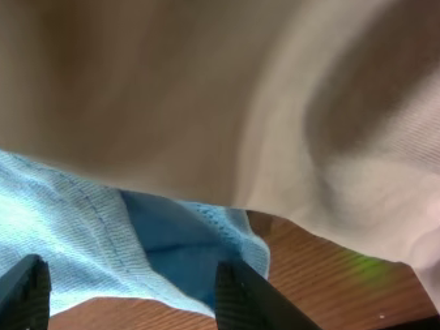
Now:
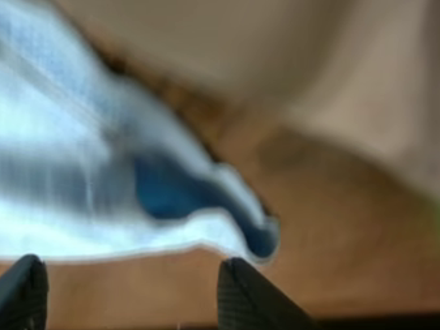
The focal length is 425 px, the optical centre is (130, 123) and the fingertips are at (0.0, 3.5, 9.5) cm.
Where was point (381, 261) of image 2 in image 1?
[308, 299]
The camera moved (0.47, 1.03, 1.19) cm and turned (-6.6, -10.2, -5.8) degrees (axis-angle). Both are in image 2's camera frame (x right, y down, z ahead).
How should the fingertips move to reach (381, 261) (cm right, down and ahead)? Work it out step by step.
Match in image 1: (308, 299)
Lens distortion: small
With the camera's turn undone = (308, 299) rotated by (6.6, 10.2, 5.8) degrees = (376, 279)
Parallax in y = 279 - 261 = 18 px
Pixels from centre = 279 - 123 = 156 px
Depth = (focal length * move down - pixels from centre * move ahead) / parallax = (425 * 1.03 - 156 * 1.19) / 18 = (437.75 - 185.64) / 18 = 252.11 / 18 = 14.0 cm
Right of the camera = (x - centre x) * depth / focal length = (381 - 130) * 14.0 / 425 = 8.3 cm
Down from the camera = (y - centre y) * depth / focal length = (261 - 123) * 14.0 / 425 = 4.5 cm
Offset = (right, down, depth) - fingertips = (8.3, 4.5, 14.0) - (0.0, 3.5, 9.5) = (8.3, 1.0, 4.5) cm
Is that point where the fingertips would close? no
